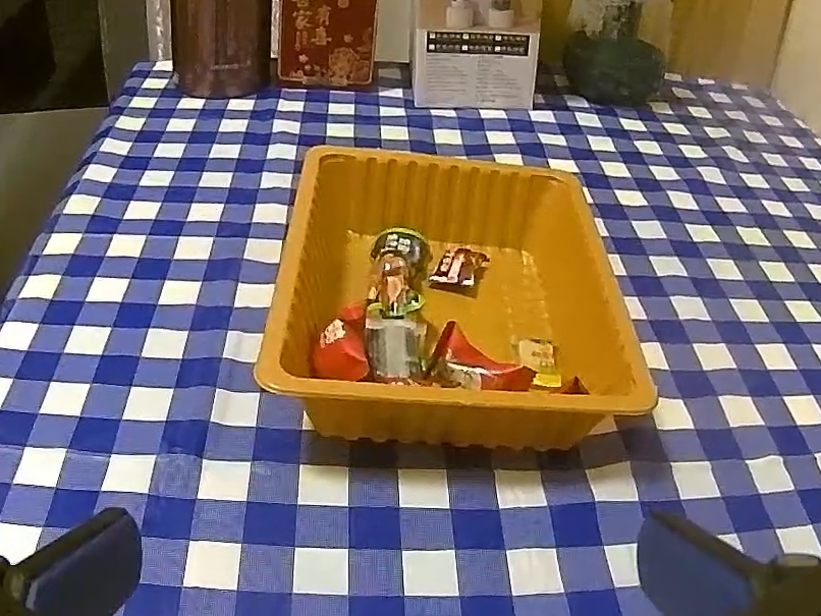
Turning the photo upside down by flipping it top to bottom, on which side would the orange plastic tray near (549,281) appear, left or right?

right

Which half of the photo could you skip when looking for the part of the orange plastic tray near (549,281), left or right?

left

